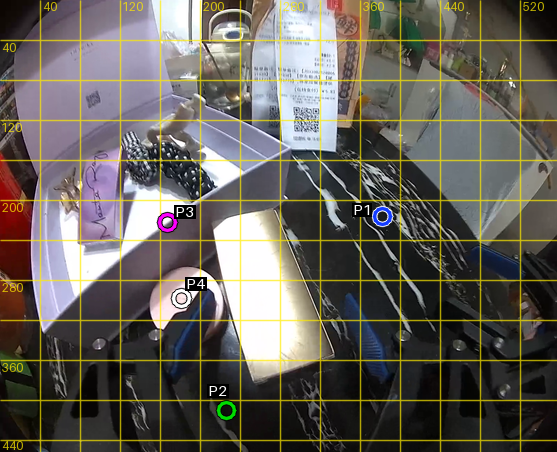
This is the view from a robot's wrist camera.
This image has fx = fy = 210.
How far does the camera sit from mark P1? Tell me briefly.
In camera coordinates, mark P1 has a depth of 0.208 m.
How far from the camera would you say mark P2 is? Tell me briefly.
The camera sees mark P2 at a depth of 0.100 m.
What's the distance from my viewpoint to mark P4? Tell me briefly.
The range from the camera to mark P4 is 0.120 m.
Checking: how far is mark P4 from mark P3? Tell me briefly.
Mark P4 and mark P3 sit about 0.048 m from each other.
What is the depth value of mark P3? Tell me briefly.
Measured from the camera, mark P3 is 0.107 m away.
